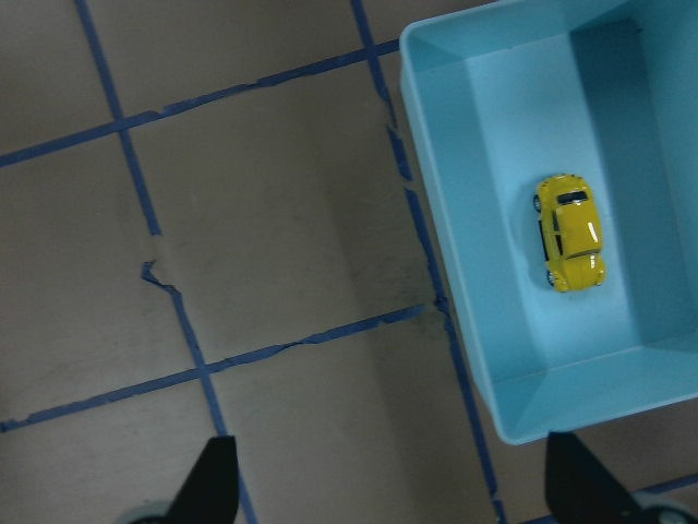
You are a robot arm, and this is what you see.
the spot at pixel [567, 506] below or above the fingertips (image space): Below.
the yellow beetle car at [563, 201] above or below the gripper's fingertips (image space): Above.
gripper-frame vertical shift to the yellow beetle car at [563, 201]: Up 8.5 centimetres.
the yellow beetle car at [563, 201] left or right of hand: Right.
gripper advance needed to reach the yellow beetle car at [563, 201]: 28.4 centimetres.
